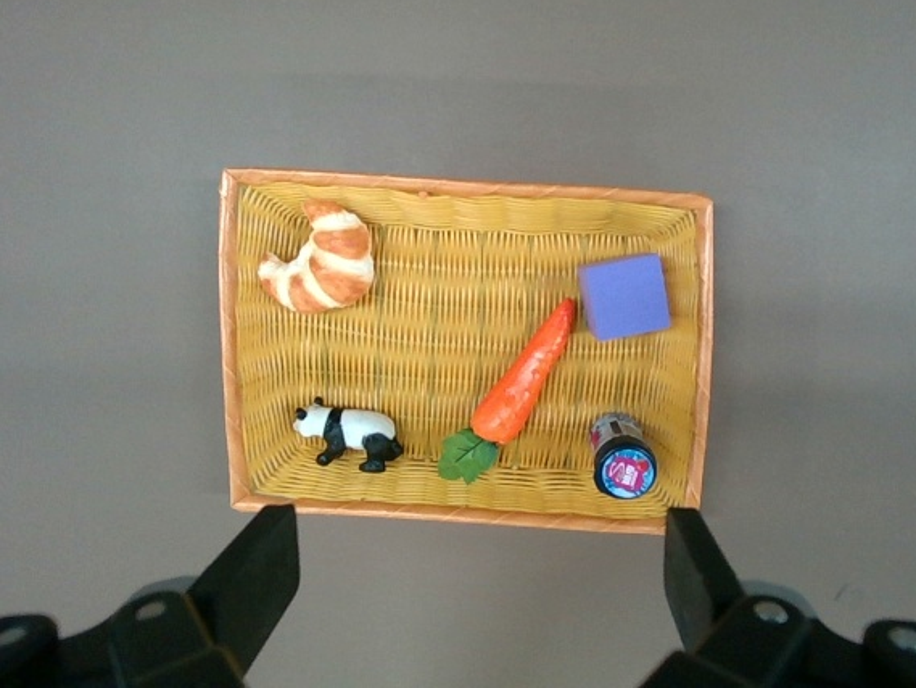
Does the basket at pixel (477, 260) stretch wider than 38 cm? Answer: No.
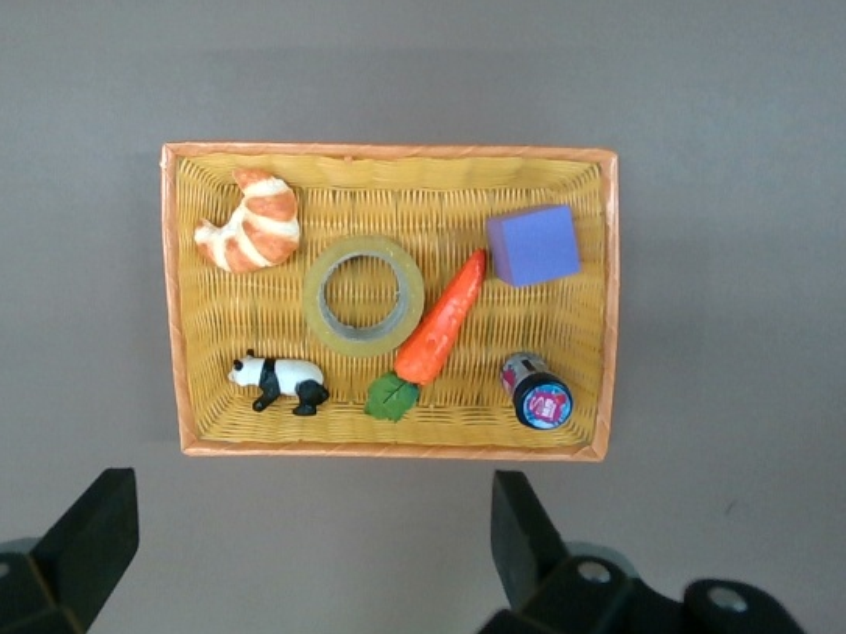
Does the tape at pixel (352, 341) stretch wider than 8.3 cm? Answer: Yes.
